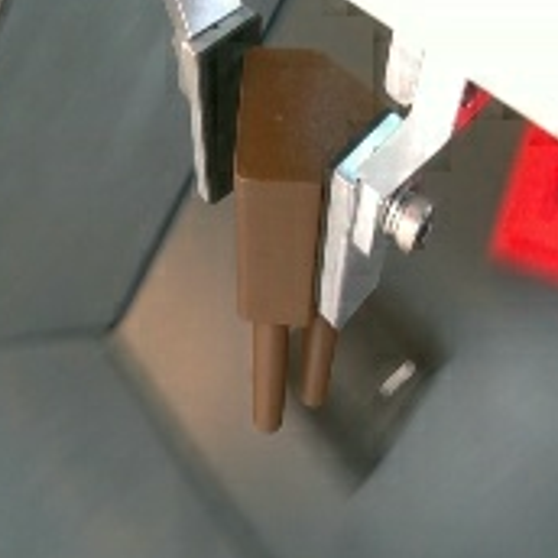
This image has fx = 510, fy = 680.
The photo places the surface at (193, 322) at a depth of 53 cm.
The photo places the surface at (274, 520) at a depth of 48 cm.
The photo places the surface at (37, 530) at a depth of 46 cm.
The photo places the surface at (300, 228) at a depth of 11 cm.
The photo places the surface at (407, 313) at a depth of 44 cm.
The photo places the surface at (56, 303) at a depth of 55 cm.
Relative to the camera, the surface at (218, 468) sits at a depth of 51 cm.
